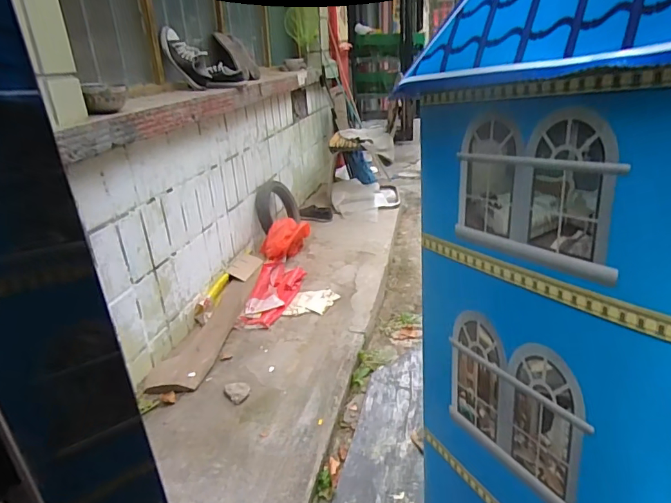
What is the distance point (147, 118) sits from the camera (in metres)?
1.214

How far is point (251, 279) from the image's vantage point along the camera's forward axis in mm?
1792

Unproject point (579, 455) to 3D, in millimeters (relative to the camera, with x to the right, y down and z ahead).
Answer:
(144, 120, 270)

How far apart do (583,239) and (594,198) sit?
23 mm

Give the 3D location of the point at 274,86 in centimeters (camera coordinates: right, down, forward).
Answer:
(-26.7, -72.4, 200.5)

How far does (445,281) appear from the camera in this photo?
1.173 ft

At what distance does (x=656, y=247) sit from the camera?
21.3cm

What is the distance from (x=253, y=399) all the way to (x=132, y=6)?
3.956 ft

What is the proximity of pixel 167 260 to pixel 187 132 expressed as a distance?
1.330 ft

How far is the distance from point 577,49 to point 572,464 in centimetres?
23.4

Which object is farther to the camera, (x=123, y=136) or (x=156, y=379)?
(x=156, y=379)

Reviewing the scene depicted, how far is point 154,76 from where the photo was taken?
146.3 cm

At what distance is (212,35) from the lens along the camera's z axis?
5.843 ft

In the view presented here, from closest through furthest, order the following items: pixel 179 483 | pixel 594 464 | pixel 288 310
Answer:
pixel 594 464 < pixel 179 483 < pixel 288 310

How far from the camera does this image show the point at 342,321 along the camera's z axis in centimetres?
162.0

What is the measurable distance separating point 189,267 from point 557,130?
145.1 cm

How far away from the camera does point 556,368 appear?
27.3 cm

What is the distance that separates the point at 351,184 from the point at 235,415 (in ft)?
5.392

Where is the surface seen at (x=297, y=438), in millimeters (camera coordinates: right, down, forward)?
(-99, 485, 1181)

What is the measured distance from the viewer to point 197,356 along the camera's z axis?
1.433 m

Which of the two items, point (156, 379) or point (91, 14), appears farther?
point (156, 379)

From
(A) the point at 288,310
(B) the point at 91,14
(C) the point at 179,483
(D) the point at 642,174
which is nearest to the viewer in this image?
(D) the point at 642,174

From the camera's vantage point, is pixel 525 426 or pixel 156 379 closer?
pixel 525 426
